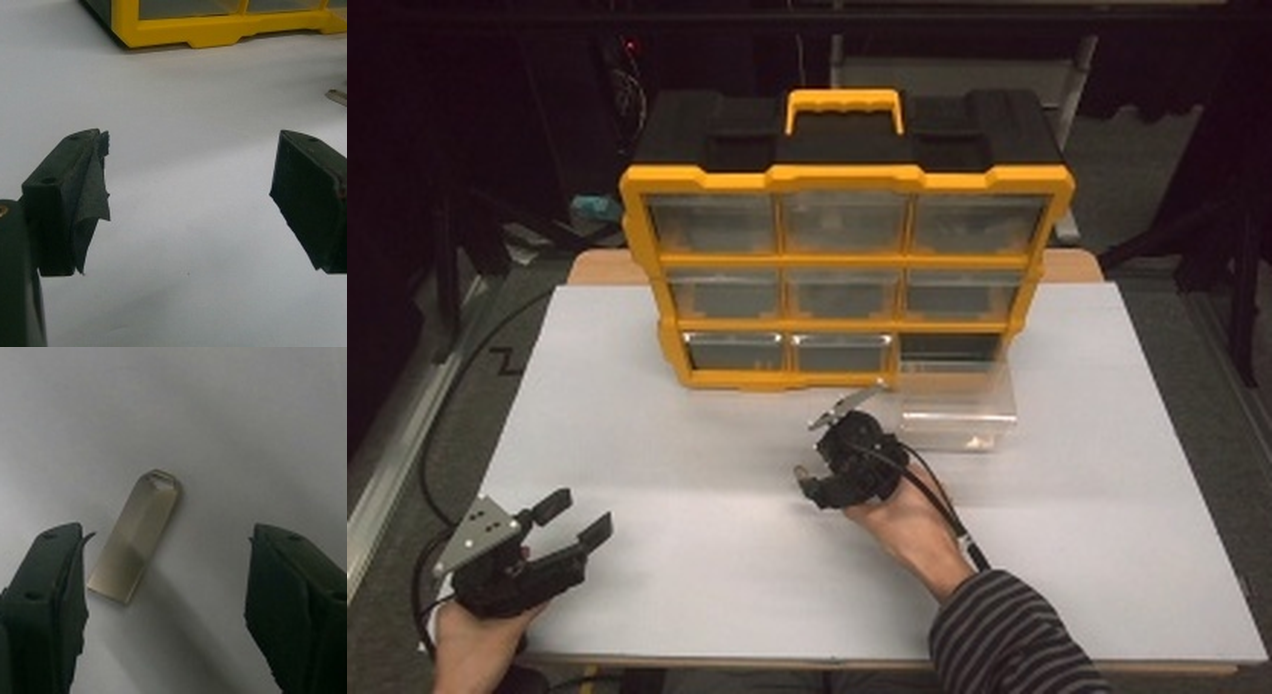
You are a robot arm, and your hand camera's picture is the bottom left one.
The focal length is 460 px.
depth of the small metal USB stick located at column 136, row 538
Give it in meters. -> 0.125
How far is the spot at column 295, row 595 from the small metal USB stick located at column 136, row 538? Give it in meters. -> 0.054
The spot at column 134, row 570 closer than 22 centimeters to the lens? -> Yes
